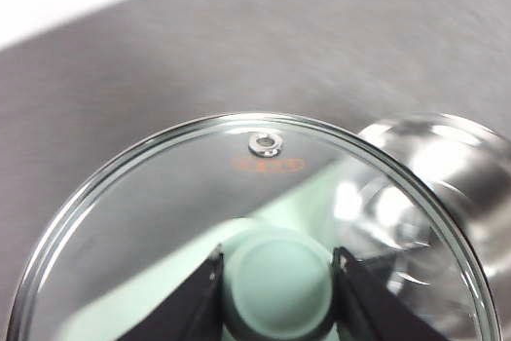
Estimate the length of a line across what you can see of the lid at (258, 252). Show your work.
Physical size ≈ 15.2 cm
Edge pixels: (34, 252), (471, 252)
Apparent size = 471 - 34 = 437 px
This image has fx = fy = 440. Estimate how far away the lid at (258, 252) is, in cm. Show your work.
Depth = focal length × physical size / apparent size = 440 × 15.2 / 437 = 15.3 cm
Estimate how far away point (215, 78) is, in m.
0.48
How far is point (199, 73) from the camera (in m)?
0.48
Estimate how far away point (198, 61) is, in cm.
49.0
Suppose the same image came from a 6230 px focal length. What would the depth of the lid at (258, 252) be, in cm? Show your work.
Depth = focal length × physical size / apparent size = 6230 × 15.2 / 437 = 216.7 cm
